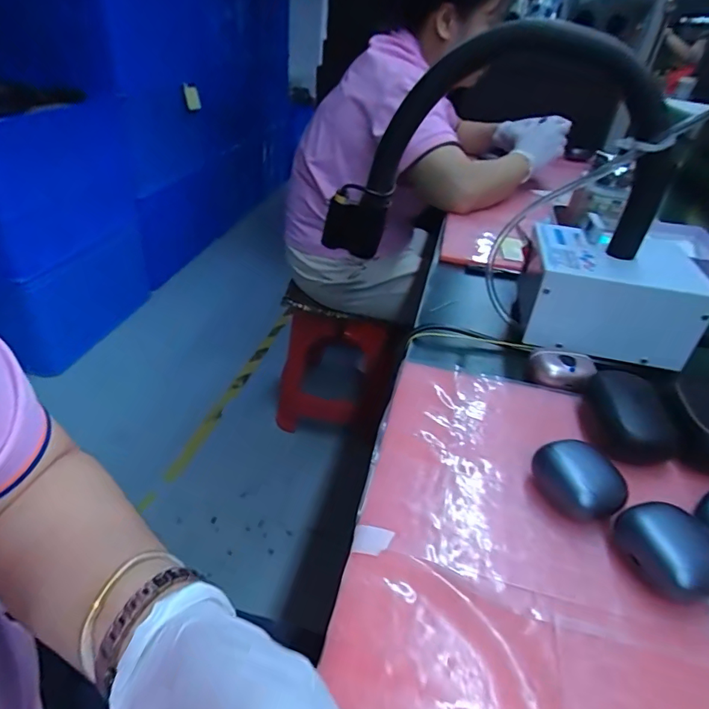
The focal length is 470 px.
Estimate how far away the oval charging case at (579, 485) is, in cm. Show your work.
Edge pixels: (532, 480), (625, 480)
True size ≈ 6.3 cm
Size in the image = 625 - 532 = 93 px
Distance from the camera = focal length * true size / size in the image = 470 * 6.3 / 93 = 31.8 cm
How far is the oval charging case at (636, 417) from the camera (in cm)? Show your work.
Edge pixels: (585, 412), (667, 412)
True size ≈ 6.5 cm
Size in the image = 667 - 585 = 82 px
Distance from the camera = focal length * true size / size in the image = 470 * 6.5 / 82 = 37.3 cm
